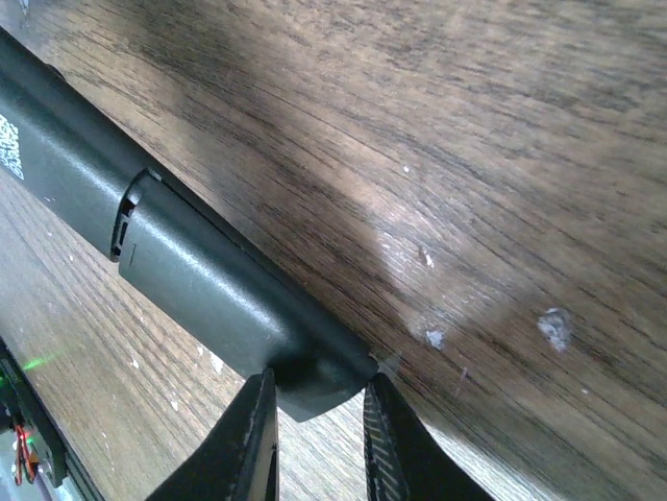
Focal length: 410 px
Q1. State how much farther from the camera pixel 28,373 is than the remote located at 199,273. Use inches.
A1. 11.0

Q2. Give me the direct distance from pixel 518,120 to the remote located at 199,273. Use inches.
A2. 2.7

Q3. How far is pixel 91,82 from where the picture was taken (inches)?
A3. 5.9

Q4. Is the distance from the camera to pixel 463,118 smaller than the distance from the camera to pixel 153,328?
A4. yes

Q5. Guess how far pixel 518,120 is from the lens. Use inches.
A5. 2.6

